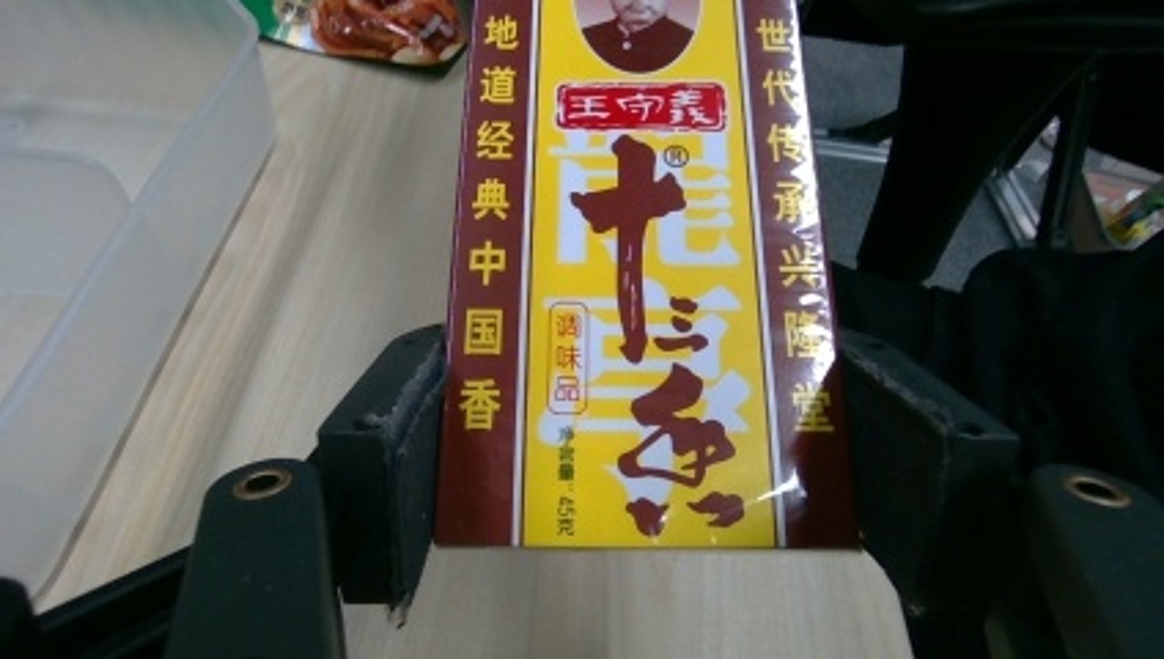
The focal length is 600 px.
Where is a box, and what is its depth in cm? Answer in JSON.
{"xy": [643, 405], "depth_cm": 8.0}
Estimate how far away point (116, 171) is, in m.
0.243
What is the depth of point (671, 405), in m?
0.080
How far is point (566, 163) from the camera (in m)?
0.092
